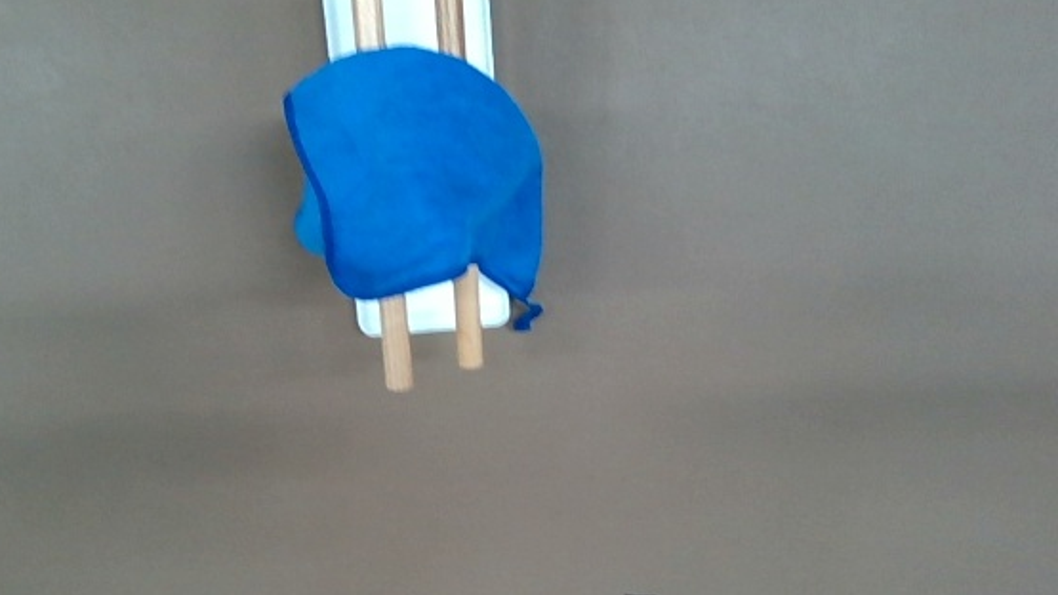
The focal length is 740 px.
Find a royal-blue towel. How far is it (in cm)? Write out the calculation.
Location: (420, 157)
Endpoints: (412, 48), (412, 288)
Apparent size = 288 − 48 = 240 px
True size ≈ 11.1 cm
Distance from the camera = focal length × true size / apparent size = 740 × 11.1 / 240 = 34.2 cm
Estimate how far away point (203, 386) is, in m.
0.527
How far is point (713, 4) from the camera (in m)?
0.482
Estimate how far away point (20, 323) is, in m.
0.511
